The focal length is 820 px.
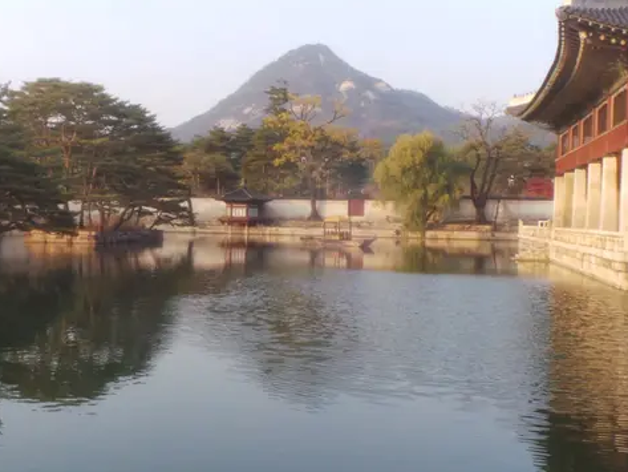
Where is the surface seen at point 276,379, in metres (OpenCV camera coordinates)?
(-0.59, 2.29, 13.12)

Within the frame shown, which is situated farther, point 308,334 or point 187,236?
point 187,236

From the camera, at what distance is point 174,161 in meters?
60.6

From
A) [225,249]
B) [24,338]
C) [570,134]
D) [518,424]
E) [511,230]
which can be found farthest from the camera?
[511,230]

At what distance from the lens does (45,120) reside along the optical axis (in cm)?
5710

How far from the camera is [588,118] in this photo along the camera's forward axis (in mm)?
34567

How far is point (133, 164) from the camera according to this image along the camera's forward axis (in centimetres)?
5544

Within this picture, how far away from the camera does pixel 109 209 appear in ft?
189

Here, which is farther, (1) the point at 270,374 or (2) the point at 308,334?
(2) the point at 308,334

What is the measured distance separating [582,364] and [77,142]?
1852 inches

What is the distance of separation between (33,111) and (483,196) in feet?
128

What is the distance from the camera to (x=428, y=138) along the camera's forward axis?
221 ft

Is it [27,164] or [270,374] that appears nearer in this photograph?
[270,374]

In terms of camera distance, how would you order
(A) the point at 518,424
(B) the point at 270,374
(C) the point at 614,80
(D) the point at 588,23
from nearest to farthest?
(A) the point at 518,424 < (B) the point at 270,374 < (D) the point at 588,23 < (C) the point at 614,80

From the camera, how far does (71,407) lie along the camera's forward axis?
1141cm

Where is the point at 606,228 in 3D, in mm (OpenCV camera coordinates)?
(10338, -283, 28861)

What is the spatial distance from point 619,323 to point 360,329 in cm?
579

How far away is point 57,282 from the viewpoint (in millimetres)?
29256

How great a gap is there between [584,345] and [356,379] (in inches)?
208

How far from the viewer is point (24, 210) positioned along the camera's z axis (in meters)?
43.8

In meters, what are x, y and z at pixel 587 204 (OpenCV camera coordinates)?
(11.14, -1.30, 33.20)

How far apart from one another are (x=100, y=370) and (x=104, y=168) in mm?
42975

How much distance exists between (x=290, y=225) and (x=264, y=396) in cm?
6567
